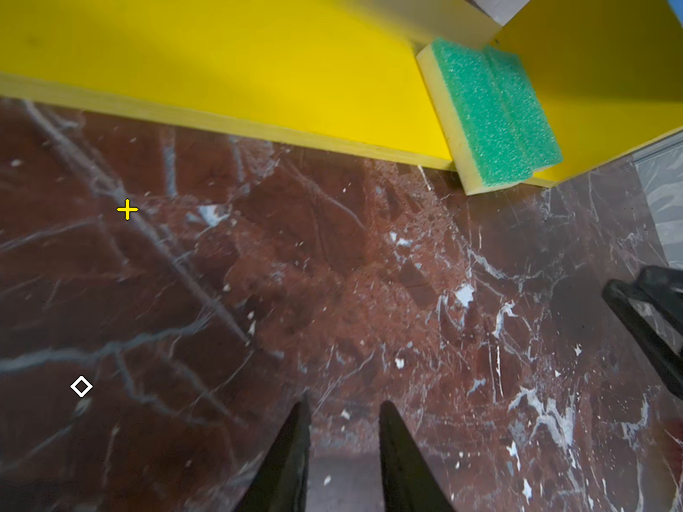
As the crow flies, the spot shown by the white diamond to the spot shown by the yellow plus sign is 0.062 meters.
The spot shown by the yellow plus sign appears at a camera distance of 0.118 meters.
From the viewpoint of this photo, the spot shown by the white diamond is 0.098 meters away.
